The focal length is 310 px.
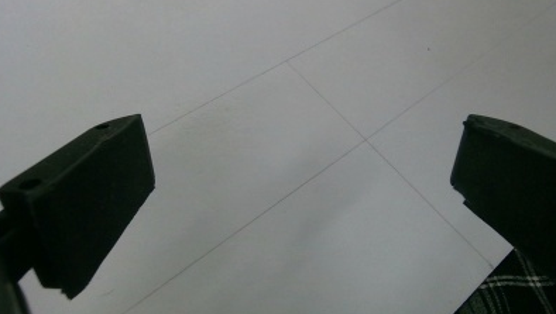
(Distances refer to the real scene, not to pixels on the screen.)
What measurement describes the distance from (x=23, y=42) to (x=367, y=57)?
0.284m

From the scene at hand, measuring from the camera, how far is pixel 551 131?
224 millimetres

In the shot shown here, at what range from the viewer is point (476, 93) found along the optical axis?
239 millimetres

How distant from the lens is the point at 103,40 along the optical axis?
0.836ft

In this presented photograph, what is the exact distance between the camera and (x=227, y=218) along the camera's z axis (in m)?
0.189

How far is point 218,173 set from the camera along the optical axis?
0.664ft

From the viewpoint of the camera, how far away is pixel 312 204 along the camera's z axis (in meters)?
0.194

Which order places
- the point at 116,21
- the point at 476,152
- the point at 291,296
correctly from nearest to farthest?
1. the point at 476,152
2. the point at 291,296
3. the point at 116,21

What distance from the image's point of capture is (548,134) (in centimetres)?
22.2

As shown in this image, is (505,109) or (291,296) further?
(505,109)

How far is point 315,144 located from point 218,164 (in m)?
0.068

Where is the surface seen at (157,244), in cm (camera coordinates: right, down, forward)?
(-7.1, 5.1, 18.1)

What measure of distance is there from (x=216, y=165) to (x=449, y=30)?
0.784ft

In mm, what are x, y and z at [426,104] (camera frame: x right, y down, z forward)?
(114, -40, 232)

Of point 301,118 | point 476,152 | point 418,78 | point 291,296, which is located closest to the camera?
point 476,152

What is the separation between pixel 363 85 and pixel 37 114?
0.795 ft

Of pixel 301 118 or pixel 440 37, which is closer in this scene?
pixel 301 118

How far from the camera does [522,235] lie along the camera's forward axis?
0.069 meters

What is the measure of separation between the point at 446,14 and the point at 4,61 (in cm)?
37.9

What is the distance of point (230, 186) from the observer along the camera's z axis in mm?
199

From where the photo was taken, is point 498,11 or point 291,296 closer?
point 291,296

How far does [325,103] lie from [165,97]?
0.120 meters

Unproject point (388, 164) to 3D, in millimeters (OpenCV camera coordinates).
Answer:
(76, 5, 209)
